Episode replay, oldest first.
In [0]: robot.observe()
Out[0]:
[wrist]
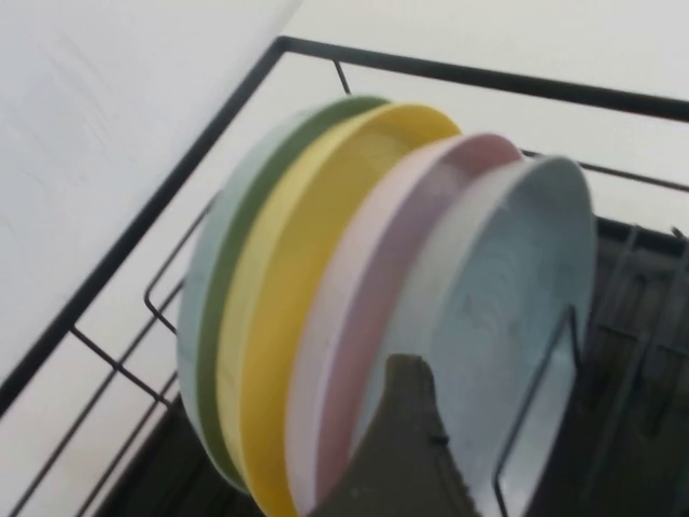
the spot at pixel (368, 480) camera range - 7 cm
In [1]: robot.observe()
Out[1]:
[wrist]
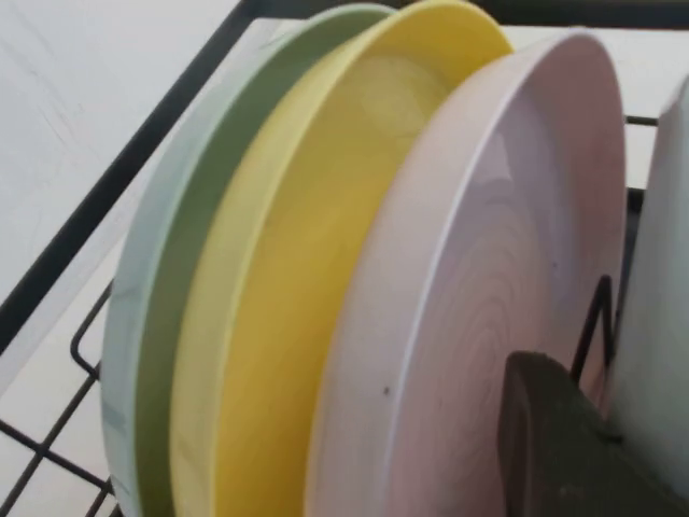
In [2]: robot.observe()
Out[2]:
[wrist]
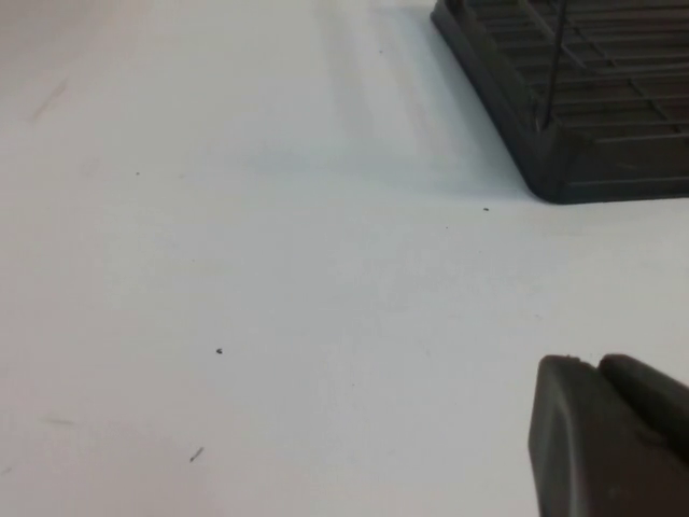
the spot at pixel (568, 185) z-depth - 34 cm
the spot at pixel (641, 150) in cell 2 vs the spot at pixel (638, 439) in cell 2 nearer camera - the spot at pixel (638, 439) in cell 2
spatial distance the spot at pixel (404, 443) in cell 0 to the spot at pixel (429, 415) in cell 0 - 1 cm
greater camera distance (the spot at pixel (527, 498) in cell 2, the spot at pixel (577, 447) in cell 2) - the spot at pixel (527, 498) in cell 2
